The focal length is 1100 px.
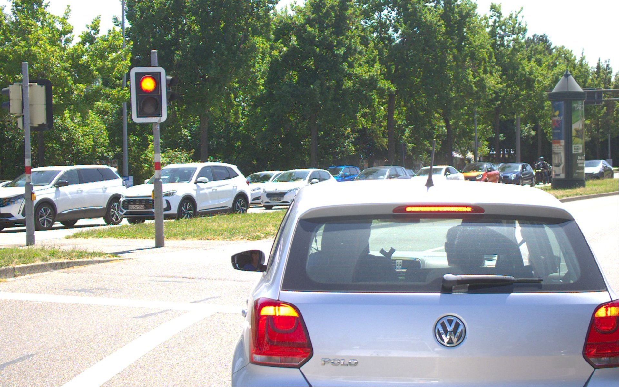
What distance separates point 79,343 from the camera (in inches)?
382

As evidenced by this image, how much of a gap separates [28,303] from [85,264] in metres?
3.92

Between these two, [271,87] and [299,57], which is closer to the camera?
[271,87]

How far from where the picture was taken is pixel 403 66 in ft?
222

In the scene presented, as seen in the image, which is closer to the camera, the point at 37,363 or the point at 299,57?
the point at 37,363

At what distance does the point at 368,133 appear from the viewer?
76.6 m

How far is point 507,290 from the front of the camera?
4.36 meters

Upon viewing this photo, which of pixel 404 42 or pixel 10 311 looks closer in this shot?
pixel 10 311

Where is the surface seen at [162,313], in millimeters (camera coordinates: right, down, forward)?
(-1513, 1285, 11495)

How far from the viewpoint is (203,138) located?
5825cm

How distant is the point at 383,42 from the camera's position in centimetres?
6366

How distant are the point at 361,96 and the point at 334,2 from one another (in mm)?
5646

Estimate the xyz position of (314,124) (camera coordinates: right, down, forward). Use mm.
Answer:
(395, -3729, 63538)

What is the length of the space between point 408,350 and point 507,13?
257 ft

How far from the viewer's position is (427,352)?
4001mm

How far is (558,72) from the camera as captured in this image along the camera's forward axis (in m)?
79.5

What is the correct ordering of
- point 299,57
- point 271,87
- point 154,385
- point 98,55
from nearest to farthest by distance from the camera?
point 154,385 < point 98,55 < point 271,87 < point 299,57

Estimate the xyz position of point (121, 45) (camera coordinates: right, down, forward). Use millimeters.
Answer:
(-6649, -5098, 39467)

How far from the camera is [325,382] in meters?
4.02

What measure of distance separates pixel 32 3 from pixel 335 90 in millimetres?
19901

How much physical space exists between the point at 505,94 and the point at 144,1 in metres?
40.2

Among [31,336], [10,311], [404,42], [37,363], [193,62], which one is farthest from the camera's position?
[404,42]

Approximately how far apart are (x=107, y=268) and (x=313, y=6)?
40021 millimetres
